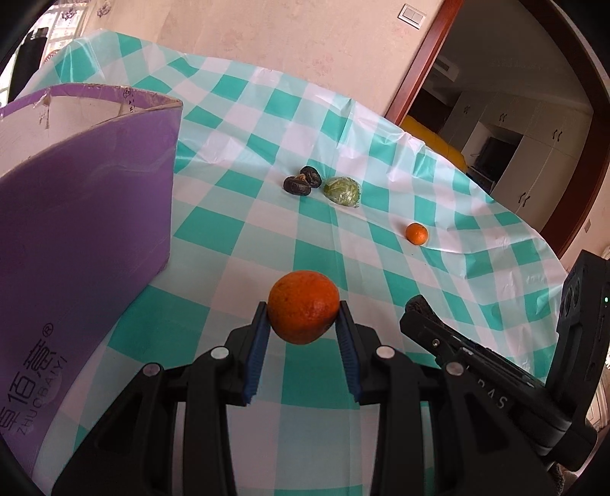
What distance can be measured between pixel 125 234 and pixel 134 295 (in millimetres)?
54

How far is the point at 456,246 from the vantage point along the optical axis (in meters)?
0.41

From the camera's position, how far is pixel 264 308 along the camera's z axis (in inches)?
4.40

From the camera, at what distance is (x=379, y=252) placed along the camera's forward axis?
0.31 meters

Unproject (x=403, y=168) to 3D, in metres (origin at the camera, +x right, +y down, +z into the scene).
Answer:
(0.214, -0.178, 0.454)

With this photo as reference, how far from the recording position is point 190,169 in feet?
0.94

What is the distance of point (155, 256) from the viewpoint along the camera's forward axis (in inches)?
5.51

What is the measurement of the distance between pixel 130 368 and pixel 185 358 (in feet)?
0.12

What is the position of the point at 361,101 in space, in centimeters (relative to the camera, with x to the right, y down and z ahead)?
(20.3, -52.8, 69.3)

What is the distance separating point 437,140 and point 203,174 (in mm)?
1546

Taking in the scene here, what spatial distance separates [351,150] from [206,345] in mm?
425

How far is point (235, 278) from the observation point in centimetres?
18.5

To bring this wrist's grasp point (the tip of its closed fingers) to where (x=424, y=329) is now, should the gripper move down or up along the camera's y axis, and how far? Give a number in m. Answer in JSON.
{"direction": "down", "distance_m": 0.019}

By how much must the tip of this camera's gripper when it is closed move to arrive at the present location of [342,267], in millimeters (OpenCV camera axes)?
(42, -17, 122)

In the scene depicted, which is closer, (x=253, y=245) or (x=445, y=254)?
(x=253, y=245)

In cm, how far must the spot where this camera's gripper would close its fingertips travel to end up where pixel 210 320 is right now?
6.8

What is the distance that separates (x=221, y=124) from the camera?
0.34m

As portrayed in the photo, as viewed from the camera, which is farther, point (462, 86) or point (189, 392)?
point (462, 86)

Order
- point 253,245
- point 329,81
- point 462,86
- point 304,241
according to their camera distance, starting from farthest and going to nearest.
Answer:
point 462,86 > point 329,81 > point 304,241 > point 253,245

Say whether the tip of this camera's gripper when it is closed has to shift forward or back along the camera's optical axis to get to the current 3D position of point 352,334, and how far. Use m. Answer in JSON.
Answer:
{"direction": "back", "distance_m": 0.043}

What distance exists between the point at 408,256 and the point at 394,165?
0.22 m

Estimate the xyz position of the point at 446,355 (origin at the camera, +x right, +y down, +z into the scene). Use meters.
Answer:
(0.088, 0.064, 0.116)

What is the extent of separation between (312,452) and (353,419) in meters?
0.04

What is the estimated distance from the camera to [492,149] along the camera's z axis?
86.66 inches

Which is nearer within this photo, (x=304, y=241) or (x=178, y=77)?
(x=304, y=241)

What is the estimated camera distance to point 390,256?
0.32 meters

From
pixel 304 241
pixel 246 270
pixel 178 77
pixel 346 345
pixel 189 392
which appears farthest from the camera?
pixel 178 77
